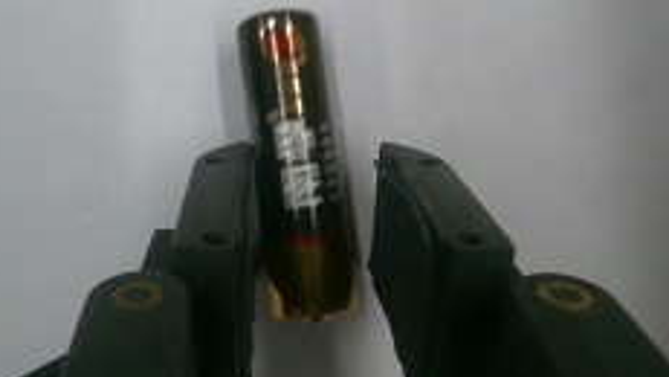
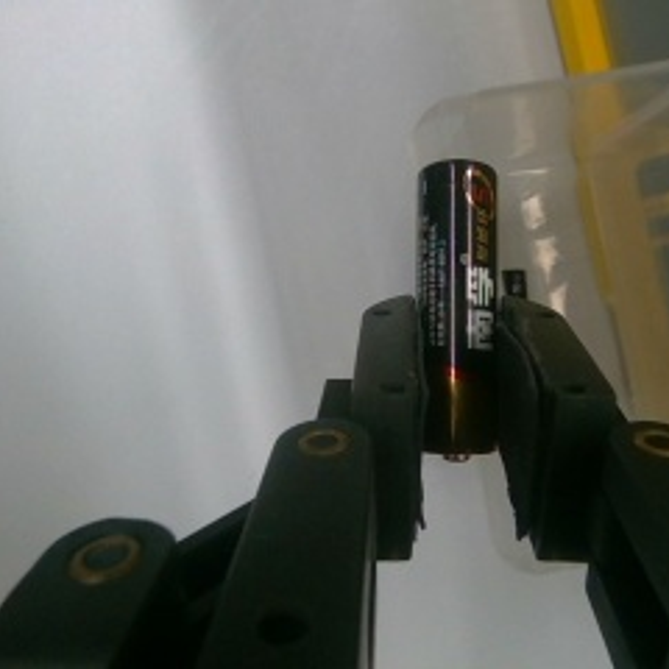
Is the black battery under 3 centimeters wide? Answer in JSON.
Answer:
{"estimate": true}
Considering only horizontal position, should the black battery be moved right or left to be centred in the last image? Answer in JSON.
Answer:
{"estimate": "left"}
